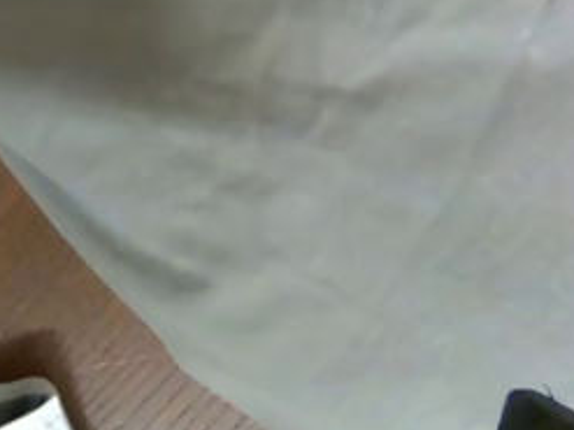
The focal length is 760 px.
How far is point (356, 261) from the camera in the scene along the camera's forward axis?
0.199m

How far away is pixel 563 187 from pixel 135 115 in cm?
10.8

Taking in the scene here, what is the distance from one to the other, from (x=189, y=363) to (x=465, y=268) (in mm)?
75

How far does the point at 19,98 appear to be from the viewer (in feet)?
0.603

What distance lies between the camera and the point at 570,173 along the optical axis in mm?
208

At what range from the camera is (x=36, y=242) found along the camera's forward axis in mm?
223

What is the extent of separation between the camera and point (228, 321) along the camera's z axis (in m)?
0.198

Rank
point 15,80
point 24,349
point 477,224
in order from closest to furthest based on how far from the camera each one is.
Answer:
1. point 15,80
2. point 477,224
3. point 24,349

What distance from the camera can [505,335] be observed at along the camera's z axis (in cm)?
20.8

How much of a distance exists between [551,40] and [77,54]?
0.118 metres

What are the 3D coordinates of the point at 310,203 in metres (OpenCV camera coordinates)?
(0.005, -0.003, 0.194)

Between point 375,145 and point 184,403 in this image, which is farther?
point 184,403

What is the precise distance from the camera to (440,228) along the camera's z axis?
201 mm

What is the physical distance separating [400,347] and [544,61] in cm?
8.0

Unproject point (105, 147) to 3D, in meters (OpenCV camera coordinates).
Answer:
(-0.046, -0.017, 0.187)

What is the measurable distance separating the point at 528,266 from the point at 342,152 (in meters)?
0.055

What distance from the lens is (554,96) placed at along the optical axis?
0.206 m

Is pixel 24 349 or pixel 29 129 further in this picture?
pixel 24 349

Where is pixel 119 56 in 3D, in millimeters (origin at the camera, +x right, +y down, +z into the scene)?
(-41, -39, 183)

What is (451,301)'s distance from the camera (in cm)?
20.4

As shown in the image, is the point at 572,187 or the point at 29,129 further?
the point at 572,187

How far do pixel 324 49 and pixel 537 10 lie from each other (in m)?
0.055

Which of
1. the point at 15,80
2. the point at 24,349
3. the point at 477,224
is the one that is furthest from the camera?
the point at 24,349
